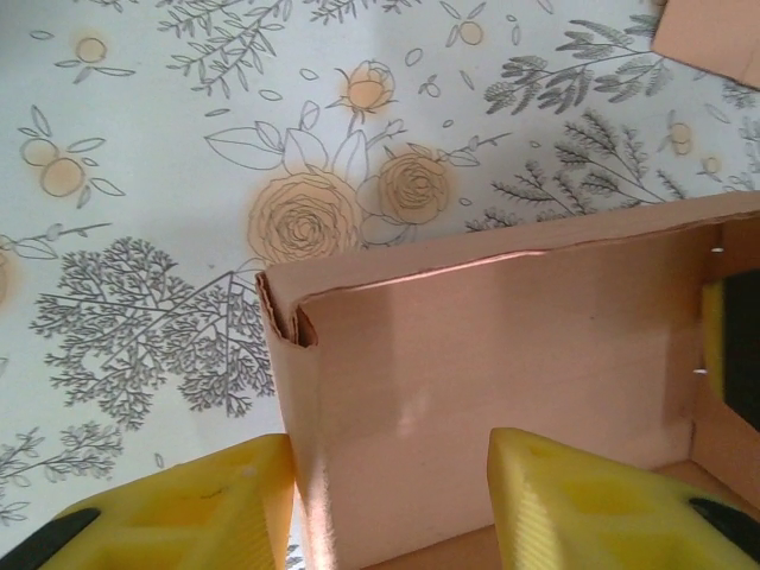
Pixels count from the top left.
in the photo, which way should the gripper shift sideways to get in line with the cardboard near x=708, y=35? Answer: right
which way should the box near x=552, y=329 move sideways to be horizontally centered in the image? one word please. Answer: left
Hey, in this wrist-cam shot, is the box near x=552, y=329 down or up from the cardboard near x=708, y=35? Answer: down
